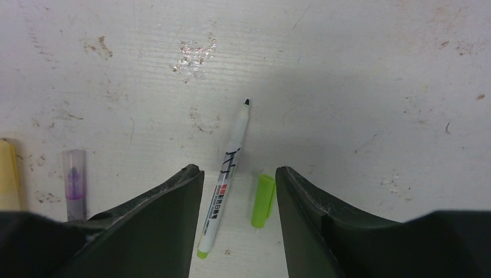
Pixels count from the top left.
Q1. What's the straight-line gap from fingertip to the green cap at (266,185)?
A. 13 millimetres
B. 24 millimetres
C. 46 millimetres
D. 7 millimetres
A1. C

